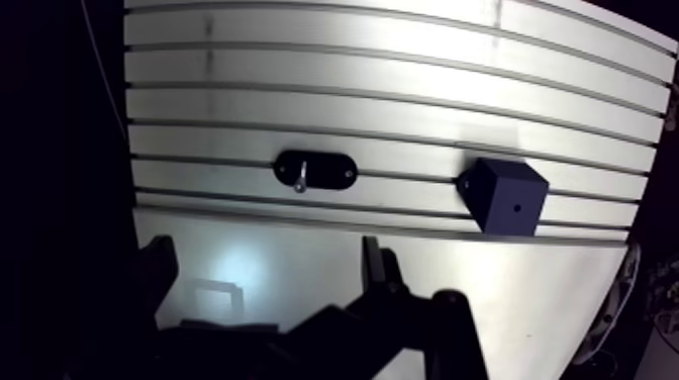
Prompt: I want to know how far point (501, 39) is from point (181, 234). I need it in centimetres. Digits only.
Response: 49.8

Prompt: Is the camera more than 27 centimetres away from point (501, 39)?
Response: yes

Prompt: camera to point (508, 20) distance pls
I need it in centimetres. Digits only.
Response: 40.1

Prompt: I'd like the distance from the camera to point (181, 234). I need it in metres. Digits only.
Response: 0.519

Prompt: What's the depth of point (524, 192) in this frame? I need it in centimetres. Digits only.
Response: 42.1

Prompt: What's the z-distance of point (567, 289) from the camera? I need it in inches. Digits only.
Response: 21.9

